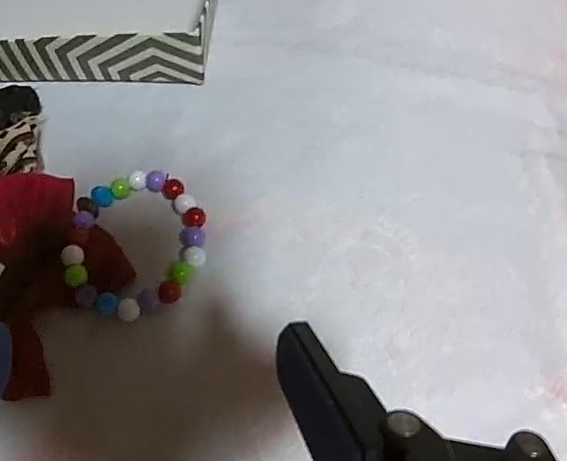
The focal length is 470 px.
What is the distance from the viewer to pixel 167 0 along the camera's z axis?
10.92 inches

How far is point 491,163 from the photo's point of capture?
0.766 feet

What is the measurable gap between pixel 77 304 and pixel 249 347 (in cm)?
7.4

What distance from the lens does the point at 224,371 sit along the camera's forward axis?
18.1cm

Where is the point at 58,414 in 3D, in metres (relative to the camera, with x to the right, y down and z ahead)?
(-0.087, 0.077, 0.166)

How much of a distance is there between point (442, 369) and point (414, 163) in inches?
3.91

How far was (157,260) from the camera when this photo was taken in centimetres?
19.9

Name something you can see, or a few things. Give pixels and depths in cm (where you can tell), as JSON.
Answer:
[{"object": "tray", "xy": [23, 61], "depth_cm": 22.4}, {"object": "bead bracelet", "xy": [138, 245]}, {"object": "counter", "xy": [392, 141], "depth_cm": 23.5}]

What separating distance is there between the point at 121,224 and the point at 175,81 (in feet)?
0.293

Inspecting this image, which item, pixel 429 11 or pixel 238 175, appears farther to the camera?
pixel 429 11

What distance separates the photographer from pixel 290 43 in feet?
0.866

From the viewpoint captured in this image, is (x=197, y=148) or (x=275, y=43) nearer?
(x=197, y=148)

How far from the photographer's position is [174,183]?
0.210m

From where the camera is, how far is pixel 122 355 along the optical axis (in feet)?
0.590

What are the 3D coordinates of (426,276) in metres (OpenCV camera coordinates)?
(0.065, 0.021, 0.204)

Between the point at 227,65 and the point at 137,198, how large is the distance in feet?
0.316

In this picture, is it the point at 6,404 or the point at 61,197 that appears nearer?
the point at 6,404

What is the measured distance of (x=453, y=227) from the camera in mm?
215
